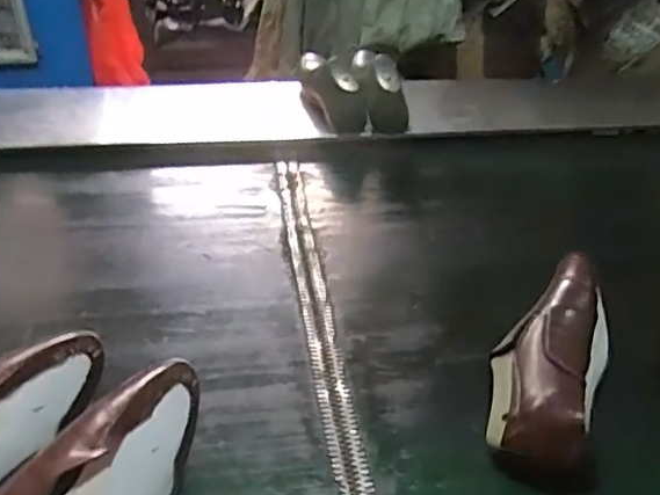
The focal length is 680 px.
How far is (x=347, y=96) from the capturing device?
43.29 inches

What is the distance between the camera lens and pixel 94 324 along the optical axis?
2.439 ft

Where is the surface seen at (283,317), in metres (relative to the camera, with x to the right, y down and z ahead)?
(-0.053, 0.079, 0.770)

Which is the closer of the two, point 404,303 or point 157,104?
point 404,303

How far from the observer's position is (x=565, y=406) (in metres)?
0.59

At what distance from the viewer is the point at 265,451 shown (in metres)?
0.63

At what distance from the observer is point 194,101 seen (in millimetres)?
1238

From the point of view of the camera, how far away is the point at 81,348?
0.63 metres

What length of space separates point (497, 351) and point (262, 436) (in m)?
0.25

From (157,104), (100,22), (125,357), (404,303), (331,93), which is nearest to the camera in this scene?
(125,357)

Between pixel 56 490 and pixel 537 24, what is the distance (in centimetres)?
139.8

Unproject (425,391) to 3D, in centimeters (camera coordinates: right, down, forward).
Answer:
(9.7, 14.7, 69.3)

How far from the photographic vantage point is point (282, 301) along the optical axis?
79.1cm

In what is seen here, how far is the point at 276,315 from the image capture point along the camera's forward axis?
2.526 ft

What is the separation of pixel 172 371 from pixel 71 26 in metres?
1.77

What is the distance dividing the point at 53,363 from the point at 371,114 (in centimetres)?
66.8

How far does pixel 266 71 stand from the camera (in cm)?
194.0

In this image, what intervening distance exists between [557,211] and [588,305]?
28.5 centimetres

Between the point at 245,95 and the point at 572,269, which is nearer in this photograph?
the point at 572,269

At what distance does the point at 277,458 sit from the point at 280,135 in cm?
65.3

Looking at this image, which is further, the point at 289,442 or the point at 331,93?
the point at 331,93

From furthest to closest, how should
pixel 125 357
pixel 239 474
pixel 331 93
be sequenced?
pixel 331 93 → pixel 125 357 → pixel 239 474

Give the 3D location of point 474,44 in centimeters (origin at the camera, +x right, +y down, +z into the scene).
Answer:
(33.5, -46.9, 156.1)
